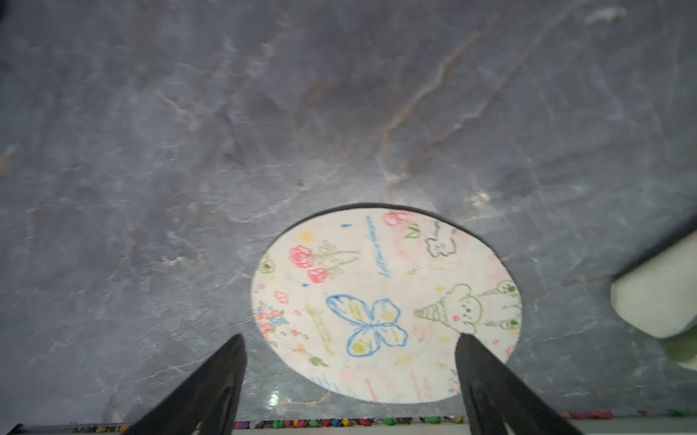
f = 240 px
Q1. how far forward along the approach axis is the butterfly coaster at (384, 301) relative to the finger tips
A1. 5.7 cm

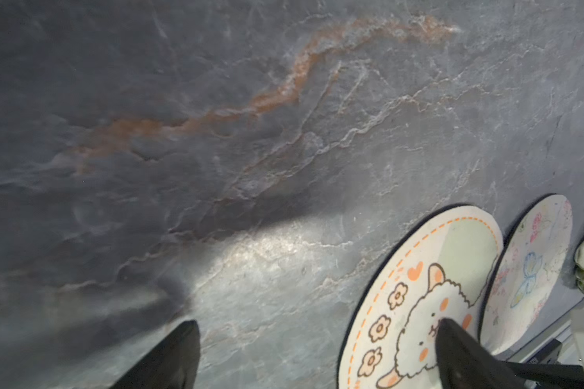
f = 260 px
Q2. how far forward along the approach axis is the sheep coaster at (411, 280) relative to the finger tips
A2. 6.5 cm

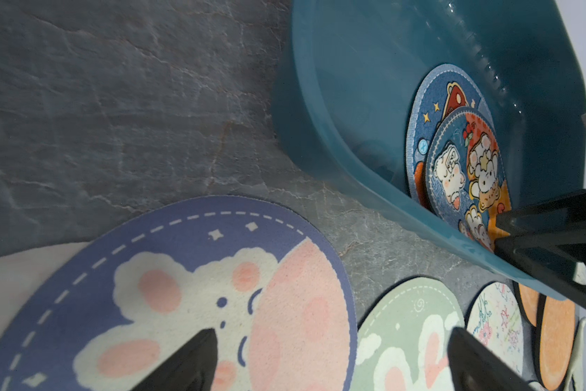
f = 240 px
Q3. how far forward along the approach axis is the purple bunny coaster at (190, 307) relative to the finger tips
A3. 2.5 cm

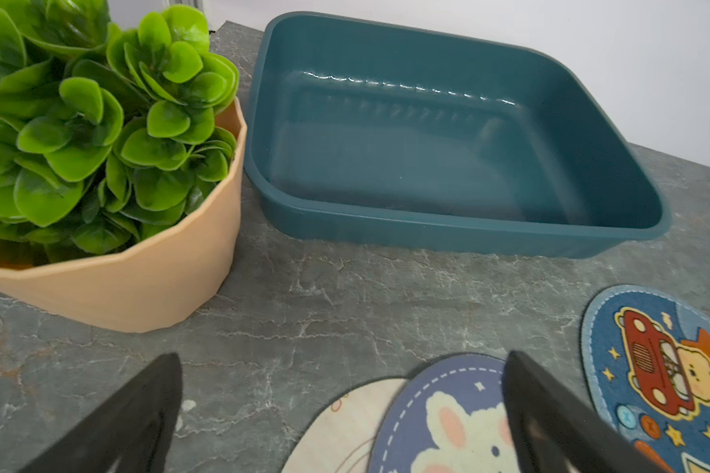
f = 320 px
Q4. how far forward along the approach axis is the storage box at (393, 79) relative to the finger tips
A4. 34.6 cm

